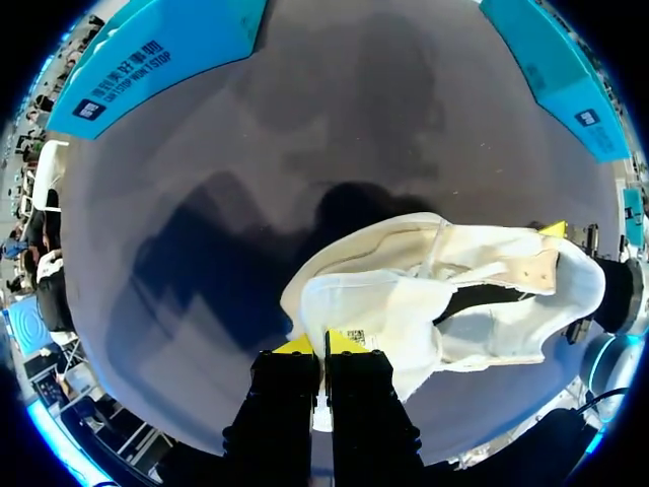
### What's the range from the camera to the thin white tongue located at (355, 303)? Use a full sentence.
By my estimate, the thin white tongue located at (355, 303) is 10.9 cm from the camera.

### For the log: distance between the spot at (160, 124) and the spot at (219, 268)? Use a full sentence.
The 3D distance between the spot at (160, 124) and the spot at (219, 268) comes to 19.9 cm.

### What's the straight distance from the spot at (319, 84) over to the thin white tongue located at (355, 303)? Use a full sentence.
Measured point to point, the spot at (319, 84) and the thin white tongue located at (355, 303) are 19.4 cm apart.

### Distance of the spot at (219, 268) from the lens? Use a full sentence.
Along the camera's viewing axis, the spot at (219, 268) is 18.5 cm out.

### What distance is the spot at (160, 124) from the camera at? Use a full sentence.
The spot at (160, 124) lies at roughly 17.2 cm from the camera.

